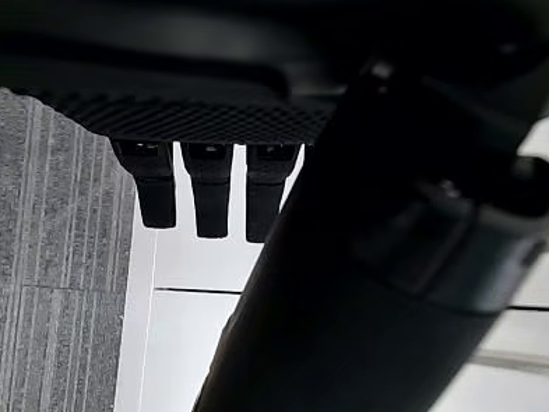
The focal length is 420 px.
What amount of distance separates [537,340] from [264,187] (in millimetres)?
190

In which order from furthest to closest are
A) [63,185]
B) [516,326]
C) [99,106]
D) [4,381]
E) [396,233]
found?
[63,185] → [4,381] → [516,326] → [99,106] → [396,233]

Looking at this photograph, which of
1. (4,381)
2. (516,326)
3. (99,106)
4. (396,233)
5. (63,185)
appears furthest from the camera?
(63,185)

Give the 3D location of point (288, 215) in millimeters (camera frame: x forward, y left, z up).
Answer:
(46, -2, -1)

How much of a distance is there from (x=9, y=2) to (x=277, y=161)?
0.294 feet

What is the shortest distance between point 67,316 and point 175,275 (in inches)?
7.68

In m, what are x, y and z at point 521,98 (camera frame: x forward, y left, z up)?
(0.051, -0.028, 0.012)

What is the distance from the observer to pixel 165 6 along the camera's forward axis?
44 mm

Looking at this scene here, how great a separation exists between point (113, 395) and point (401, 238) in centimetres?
69.5

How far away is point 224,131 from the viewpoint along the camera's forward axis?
0.086 metres

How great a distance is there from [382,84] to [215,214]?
0.440 ft

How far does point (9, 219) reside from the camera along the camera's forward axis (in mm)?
555

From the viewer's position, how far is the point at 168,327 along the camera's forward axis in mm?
534

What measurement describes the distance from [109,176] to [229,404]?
662mm

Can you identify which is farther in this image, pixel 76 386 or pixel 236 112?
pixel 76 386

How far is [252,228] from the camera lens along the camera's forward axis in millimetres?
167

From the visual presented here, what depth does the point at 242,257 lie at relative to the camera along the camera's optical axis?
0.444 m

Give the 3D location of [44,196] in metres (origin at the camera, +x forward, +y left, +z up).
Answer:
(0.588, 0.333, 0.015)

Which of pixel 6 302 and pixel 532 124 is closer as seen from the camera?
pixel 532 124

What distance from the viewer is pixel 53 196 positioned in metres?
0.597

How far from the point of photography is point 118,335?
630mm

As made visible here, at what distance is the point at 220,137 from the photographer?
8.9 cm

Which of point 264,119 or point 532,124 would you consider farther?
point 264,119
